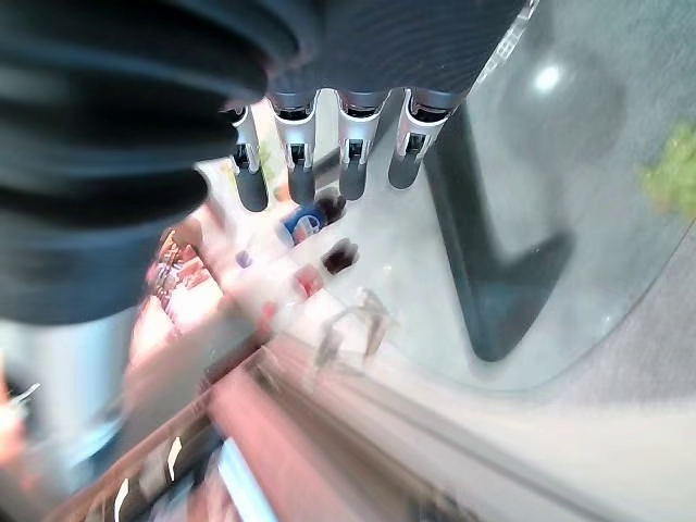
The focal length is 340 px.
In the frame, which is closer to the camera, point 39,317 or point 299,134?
point 39,317

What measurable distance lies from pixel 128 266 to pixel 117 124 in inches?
0.87

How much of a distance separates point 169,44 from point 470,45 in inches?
2.15

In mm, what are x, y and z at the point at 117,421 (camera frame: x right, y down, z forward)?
(-69, 47, 112)

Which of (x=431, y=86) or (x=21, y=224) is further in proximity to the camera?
(x=431, y=86)

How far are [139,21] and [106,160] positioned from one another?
0.056 feet

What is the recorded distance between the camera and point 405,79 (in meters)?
0.073

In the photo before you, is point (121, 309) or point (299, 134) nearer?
point (121, 309)

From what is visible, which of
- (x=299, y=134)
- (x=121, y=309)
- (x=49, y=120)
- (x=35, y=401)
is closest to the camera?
(x=49, y=120)

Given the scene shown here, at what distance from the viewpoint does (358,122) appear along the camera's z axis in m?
0.132

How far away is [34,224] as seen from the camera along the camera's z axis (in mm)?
43

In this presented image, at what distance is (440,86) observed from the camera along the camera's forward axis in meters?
0.076

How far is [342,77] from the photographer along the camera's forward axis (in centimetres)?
7.2

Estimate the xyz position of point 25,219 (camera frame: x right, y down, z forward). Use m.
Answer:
(-0.038, -0.007, 0.043)

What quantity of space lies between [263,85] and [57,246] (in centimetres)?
4.0

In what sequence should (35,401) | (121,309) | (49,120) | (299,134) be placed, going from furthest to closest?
1. (299,134)
2. (35,401)
3. (121,309)
4. (49,120)

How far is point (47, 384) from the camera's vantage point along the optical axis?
7.8cm

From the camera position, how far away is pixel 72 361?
0.071m

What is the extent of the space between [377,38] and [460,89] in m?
0.027

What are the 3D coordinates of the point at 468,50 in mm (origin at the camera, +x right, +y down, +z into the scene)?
(26, -44, 67)

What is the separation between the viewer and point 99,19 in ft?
0.116

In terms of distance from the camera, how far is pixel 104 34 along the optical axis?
0.036 metres
